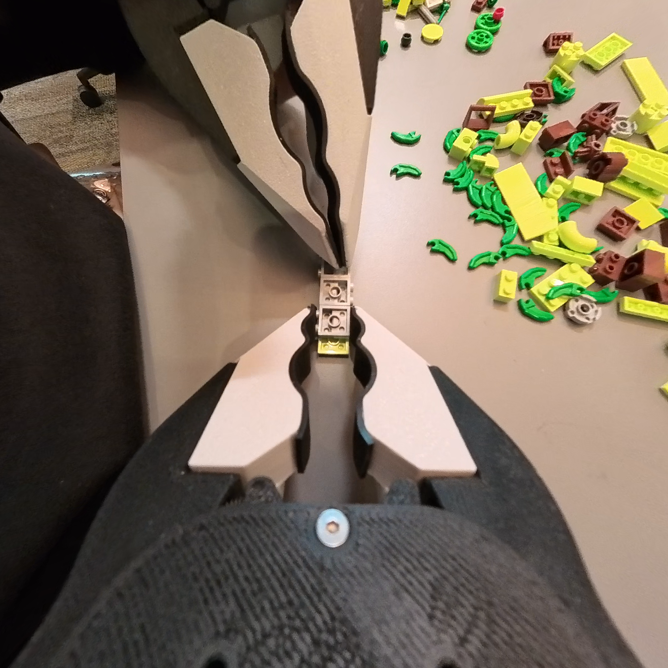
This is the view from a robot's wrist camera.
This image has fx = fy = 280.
Prompt: Is point (544, 109) more than 4.4 inches from where the picture was taken? Answer yes or no.
Response: yes

Prompt: Camera distance of point (5, 273)? Round it.
Response: 5 inches from the camera.

Prompt: point (441, 202) further from lens than point (578, 360)
Answer yes or no.
Response: yes

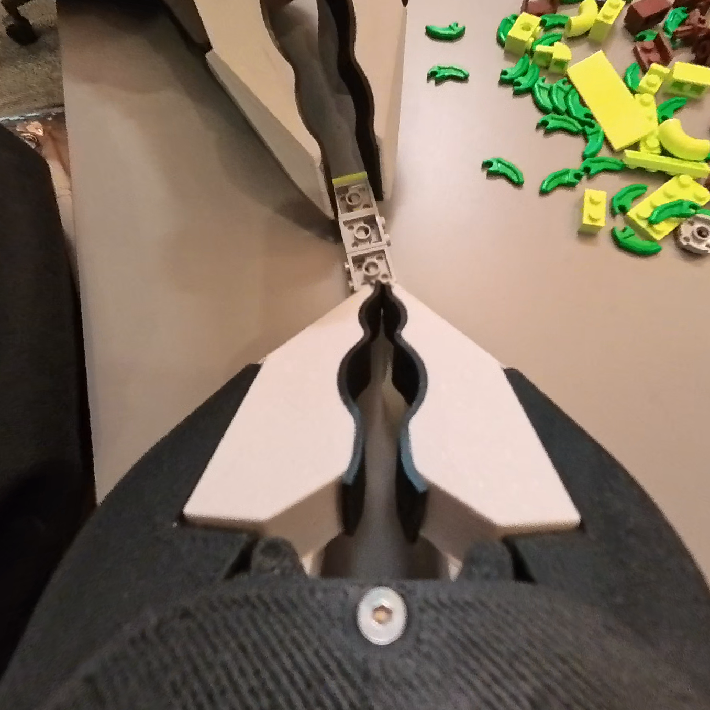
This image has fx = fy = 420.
Prompt: Is point (213, 283) more than 4 inches from where the picture was taken? Answer yes or no.
Response: yes

Prompt: Camera distance of point (110, 275)? Round it.
Response: 7 inches from the camera.

Prompt: point (109, 42) further from lens than point (380, 475)
Answer yes or no.
Response: yes

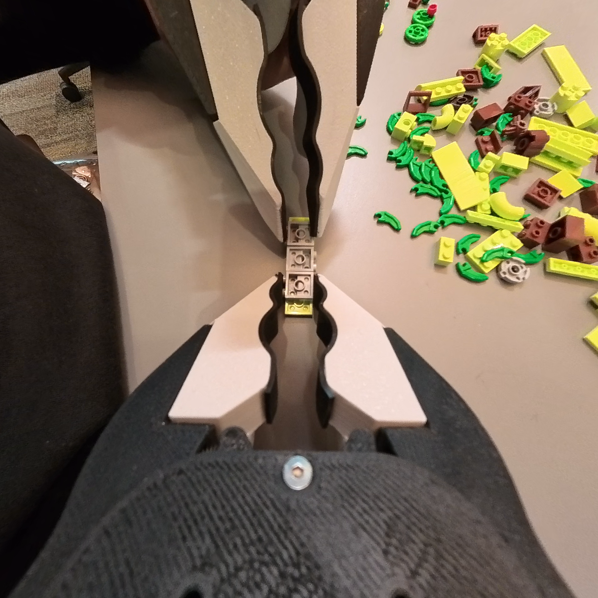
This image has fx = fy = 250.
Prompt: Is point (298, 286) more than 2.7 inches from where the picture was taken? Answer yes or no.
Response: yes

Prompt: Camera distance of point (480, 58)? Round it.
Response: 8 inches from the camera.

Prompt: point (169, 106) further from lens than point (515, 314)
Answer yes or no.
Response: yes

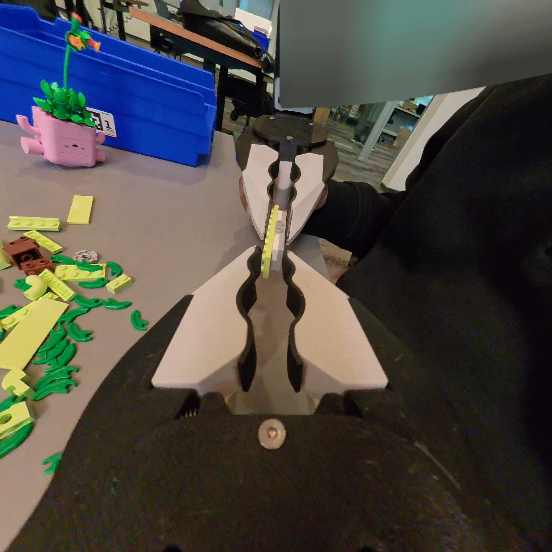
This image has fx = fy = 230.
Prompt: Is point (115, 336) more than 3 inches from where the picture was taken? Answer yes or no.
Response: yes

Prompt: Camera distance of point (500, 387)? Round it.
Response: 6 inches from the camera.

Prompt: point (46, 273) further from lens than point (357, 504)
Answer yes or no.
Response: yes

